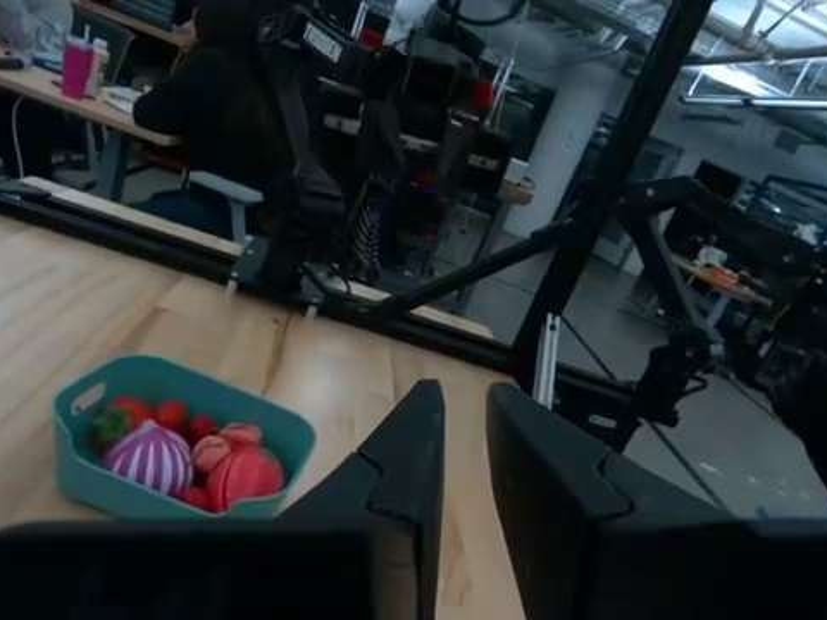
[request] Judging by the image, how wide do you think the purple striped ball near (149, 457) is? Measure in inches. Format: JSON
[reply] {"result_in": 2.0}
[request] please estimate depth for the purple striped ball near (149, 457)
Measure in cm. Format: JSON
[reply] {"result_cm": 34.8}
